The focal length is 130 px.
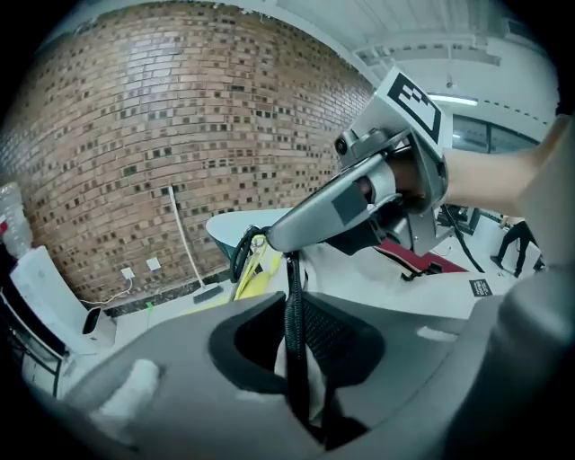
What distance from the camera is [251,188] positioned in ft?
3.34

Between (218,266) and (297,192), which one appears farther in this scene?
(297,192)

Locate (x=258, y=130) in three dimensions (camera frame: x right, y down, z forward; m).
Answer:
(-0.233, -0.718, 0.874)

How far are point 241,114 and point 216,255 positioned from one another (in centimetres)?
109.2

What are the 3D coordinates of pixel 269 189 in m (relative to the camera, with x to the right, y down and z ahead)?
(-0.174, -0.322, 1.117)

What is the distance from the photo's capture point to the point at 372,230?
13.6 cm

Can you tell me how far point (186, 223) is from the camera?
81.4 cm

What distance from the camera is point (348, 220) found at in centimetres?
9.2

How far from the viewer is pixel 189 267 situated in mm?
921

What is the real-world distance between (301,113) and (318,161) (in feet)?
1.63

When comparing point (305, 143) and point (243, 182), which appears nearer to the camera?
point (243, 182)

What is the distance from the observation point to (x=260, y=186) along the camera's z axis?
1.06 m

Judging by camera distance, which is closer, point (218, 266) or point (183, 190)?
point (183, 190)

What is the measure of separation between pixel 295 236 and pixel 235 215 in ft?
3.19

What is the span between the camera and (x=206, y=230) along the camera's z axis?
3.018 feet

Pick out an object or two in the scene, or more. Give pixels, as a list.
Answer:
- black strap (291, 287)

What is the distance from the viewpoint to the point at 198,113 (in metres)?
0.60

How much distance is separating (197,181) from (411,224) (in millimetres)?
1026
